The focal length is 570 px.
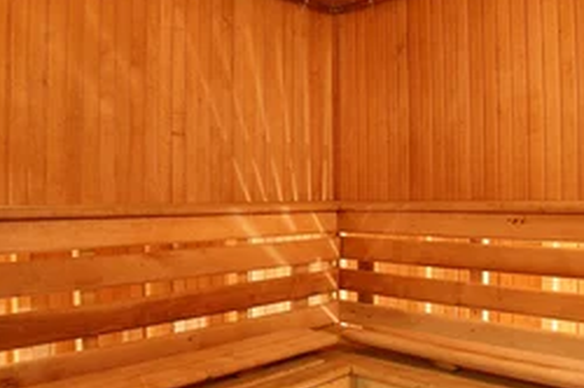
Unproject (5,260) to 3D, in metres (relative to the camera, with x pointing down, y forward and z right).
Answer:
(0.27, 2.38, -1.17)

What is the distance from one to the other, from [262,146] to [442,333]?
199 cm

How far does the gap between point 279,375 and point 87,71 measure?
6.87 ft

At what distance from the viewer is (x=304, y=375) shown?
101 inches

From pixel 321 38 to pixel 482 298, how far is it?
272 centimetres

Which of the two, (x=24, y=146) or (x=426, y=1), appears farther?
(x=426, y=1)

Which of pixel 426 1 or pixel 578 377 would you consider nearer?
pixel 578 377

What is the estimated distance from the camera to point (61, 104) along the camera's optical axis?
10.9ft

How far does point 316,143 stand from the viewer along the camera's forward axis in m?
4.75

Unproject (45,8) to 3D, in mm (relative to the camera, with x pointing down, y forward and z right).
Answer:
(-1042, 3259, -1377)

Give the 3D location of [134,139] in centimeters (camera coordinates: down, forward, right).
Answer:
(-34, 362, -98)

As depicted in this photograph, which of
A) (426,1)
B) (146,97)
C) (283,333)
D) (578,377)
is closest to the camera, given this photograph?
(578,377)

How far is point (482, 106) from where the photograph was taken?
13.2ft

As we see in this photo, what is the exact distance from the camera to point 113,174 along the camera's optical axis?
3.53m

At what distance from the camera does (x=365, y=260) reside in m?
3.48

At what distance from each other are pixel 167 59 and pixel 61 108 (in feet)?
2.56

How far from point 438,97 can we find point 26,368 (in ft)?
10.6

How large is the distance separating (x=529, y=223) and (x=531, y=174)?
3.76ft

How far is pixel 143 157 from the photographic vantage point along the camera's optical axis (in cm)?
366

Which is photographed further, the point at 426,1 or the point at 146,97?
the point at 426,1

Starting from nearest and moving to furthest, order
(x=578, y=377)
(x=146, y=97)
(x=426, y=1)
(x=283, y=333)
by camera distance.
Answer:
1. (x=578, y=377)
2. (x=283, y=333)
3. (x=146, y=97)
4. (x=426, y=1)

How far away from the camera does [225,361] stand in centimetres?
251

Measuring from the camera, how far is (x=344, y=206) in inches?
137
